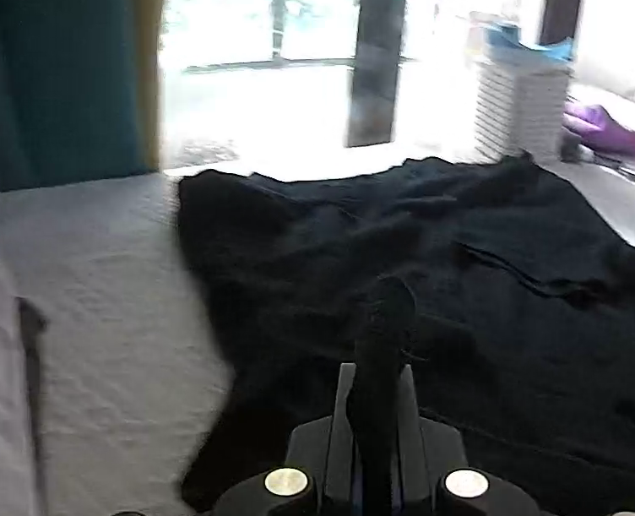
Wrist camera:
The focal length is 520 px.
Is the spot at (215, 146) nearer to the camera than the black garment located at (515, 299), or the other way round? black garment located at (515, 299)
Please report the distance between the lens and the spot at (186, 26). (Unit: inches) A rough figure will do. 21
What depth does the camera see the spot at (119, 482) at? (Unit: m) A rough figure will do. 0.22
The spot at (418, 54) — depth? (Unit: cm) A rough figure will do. 67
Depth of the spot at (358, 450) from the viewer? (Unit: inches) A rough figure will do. 3
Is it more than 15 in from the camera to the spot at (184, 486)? no
